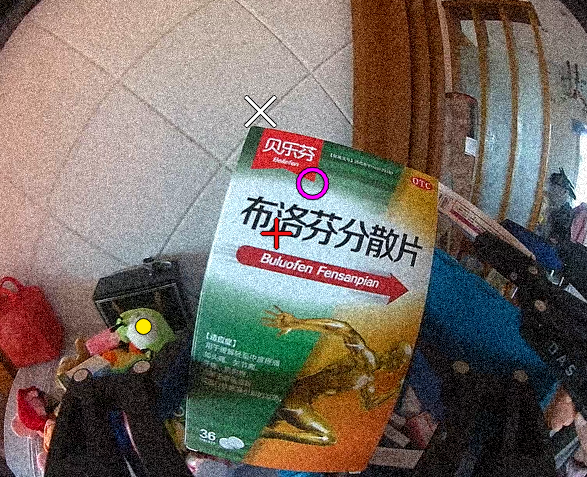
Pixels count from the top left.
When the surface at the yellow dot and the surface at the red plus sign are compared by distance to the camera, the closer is the surface at the red plus sign.
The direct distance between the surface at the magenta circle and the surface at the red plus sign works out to 0.8 in.
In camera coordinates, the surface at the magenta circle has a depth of 3.3 in.
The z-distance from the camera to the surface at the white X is 24.4 in.
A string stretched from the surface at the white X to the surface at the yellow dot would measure 24.3 in.
